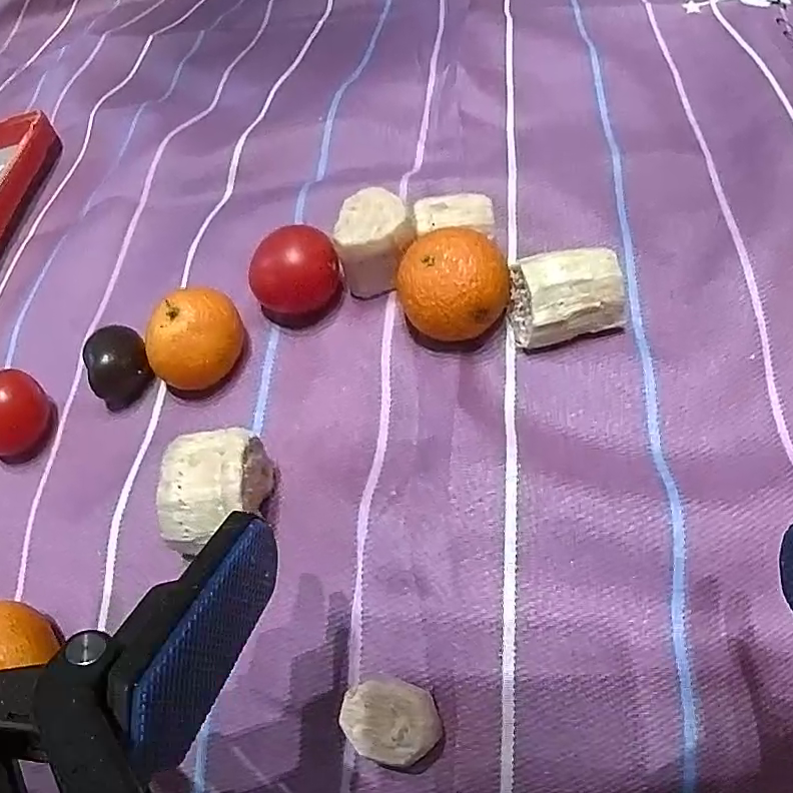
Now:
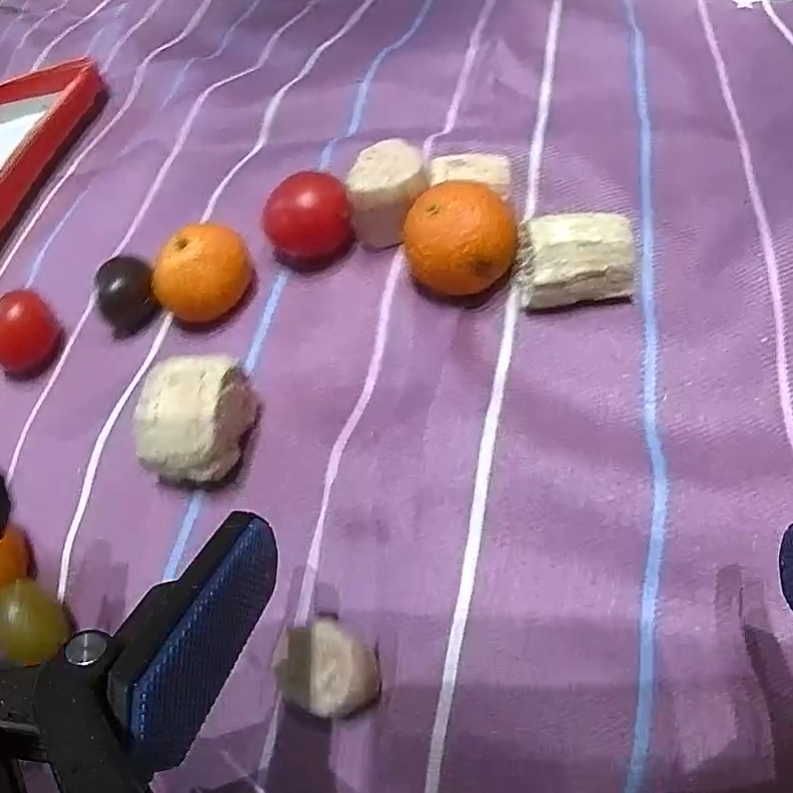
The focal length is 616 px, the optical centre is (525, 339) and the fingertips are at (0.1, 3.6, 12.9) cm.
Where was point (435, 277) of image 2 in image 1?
[433, 326]
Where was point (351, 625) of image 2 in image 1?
[410, 678]
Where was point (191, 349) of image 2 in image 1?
[196, 420]
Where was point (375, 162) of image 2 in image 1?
[360, 213]
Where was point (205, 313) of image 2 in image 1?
[203, 381]
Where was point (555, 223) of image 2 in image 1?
[546, 263]
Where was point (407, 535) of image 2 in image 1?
[445, 585]
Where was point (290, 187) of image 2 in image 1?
[274, 244]
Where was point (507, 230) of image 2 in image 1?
[500, 274]
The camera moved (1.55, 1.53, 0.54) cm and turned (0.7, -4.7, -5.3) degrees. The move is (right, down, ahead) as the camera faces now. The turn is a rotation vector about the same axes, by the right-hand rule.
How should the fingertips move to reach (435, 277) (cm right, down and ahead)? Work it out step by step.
Match in image 1: (433, 326)
Lens distortion: small
Without the rotation = (433, 326) rotated by (-0.7, 4.7, 5.3) degrees = (485, 328)
Shift in y = 328 − 277 = 51 px
Pixels from centre = 328 − 339 = -11 px
Depth = (focal length × move down − pixels from centre × move ahead) ÷ shift = (616 × 1.53 − (-11) × 0.54) ÷ 51 = (942.48 − (-5.94)) ÷ 51 = 948.42 ÷ 51 = 18.6 cm
Right of the camera = (x − centre x) × depth ÷ focal length = (435 − 525) × 18.6 ÷ 616 = -2.7 cm
Down from the camera = (y − centre y) × depth ÷ focal length = (277 − 339) × 18.6 ÷ 616 = -1.9 cm
Offset = (right, down, depth) − fingertips = (-2.7, -1.9, 18.6) − (0.1, 3.6, 12.9) = (-2.8, -5.5, 5.7) cm
Between the fingers? no
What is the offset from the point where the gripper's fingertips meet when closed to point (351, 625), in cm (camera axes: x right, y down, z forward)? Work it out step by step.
Match in image 1: (410, 678)
Lens distortion: noticeable, but triangulation still works here
Without the rotation = (410, 678) rotated by (-0.7, 4.7, 5.3) degrees = (430, 673)
Shift in x = 430 − 351 = 79 px
Pixels from centre = 430 − 525 = -95 px
Depth = (focal length × move right − pixels from centre × move ahead) ÷ shift = (616 × 1.55 − (-95) × 0.54) ÷ 79 = (954.8 − (-51.3)) ÷ 79 = 1006.1 ÷ 79 = 12.7 cm
Right of the camera ≈ -4.0 cm
Down from the camera ≈ 6.5 cm
Offset = (right, down, depth) − fingertips = (-4.0, 6.5, 12.7) − (0.1, 3.6, 12.9) = (-4.1, 2.9, -0.2) cm
Between the fingers? no
